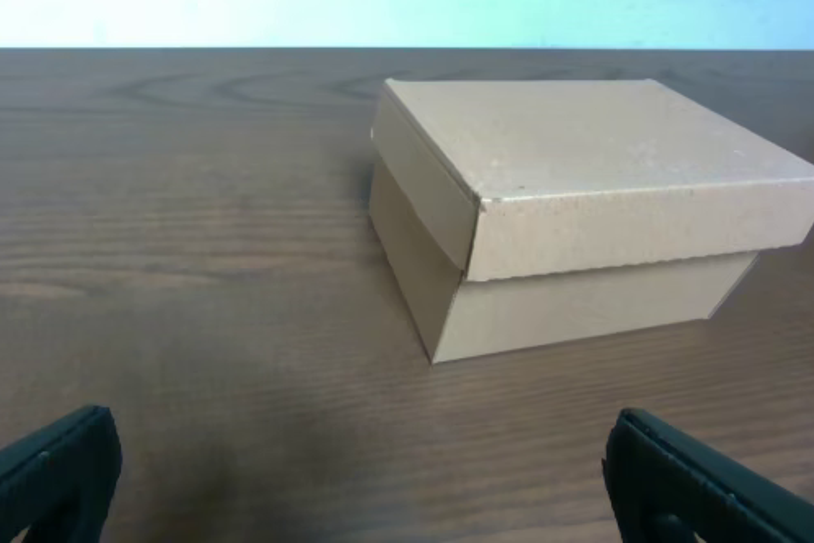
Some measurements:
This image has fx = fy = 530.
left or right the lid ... Right.
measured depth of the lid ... 23.6 cm.
